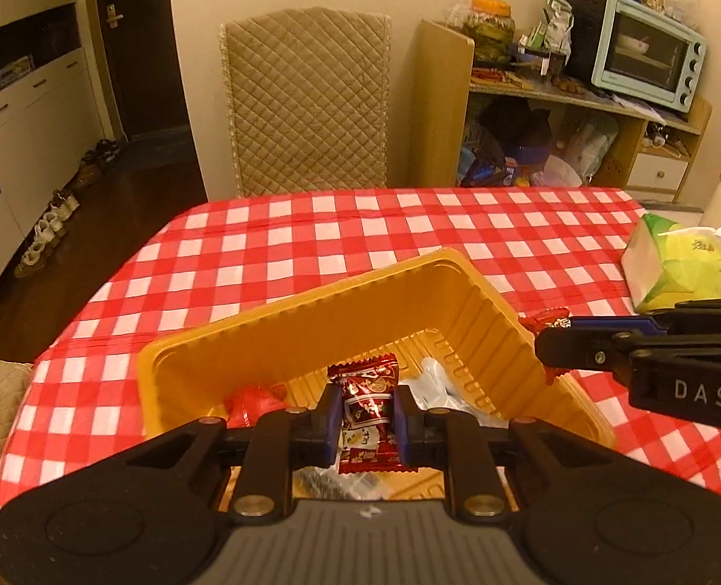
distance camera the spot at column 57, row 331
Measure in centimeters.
126.7 cm.
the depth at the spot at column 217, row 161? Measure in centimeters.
122.2 cm.
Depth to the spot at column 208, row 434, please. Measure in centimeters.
8.6 cm.
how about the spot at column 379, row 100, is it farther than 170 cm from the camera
No.
